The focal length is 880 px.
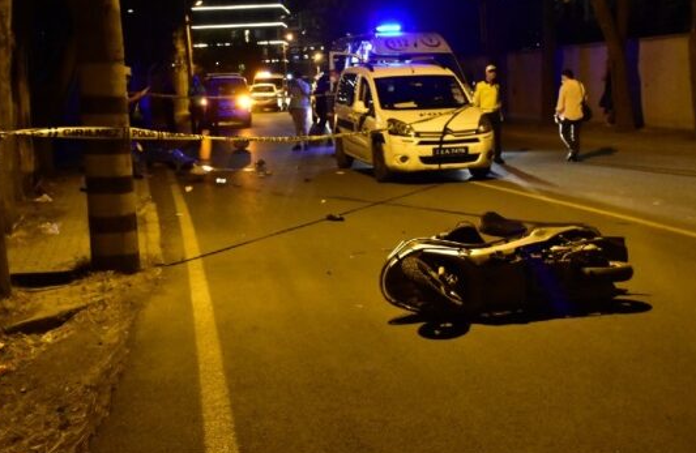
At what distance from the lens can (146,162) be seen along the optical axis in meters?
19.6

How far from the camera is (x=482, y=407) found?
4.76m

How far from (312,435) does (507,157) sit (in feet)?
48.4

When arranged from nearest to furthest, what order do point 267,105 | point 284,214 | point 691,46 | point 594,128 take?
point 284,214 → point 691,46 → point 594,128 → point 267,105

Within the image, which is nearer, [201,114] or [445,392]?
[445,392]

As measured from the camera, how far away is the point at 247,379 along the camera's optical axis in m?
5.36

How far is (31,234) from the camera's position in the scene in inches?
411

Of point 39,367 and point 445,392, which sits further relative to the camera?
point 39,367

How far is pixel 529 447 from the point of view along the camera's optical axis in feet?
13.9

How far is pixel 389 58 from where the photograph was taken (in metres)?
21.4

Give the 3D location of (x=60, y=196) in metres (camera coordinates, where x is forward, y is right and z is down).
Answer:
(14.15, -4.59, -0.48)

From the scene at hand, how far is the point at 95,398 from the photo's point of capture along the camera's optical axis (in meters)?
5.11

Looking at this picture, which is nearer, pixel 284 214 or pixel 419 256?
pixel 419 256

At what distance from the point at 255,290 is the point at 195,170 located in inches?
406

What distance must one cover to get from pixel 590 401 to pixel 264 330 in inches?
99.7

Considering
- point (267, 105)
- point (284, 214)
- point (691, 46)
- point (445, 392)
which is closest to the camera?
point (445, 392)

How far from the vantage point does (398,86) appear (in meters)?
15.6

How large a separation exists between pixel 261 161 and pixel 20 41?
5473 millimetres

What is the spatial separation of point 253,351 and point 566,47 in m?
25.4

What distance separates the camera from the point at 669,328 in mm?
6086

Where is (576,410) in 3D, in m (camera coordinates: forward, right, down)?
(4.67, 1.22, 0.98)

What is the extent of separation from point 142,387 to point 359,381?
1300 mm

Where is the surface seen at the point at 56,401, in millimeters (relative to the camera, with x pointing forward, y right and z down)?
(5241, -1725, 1037)
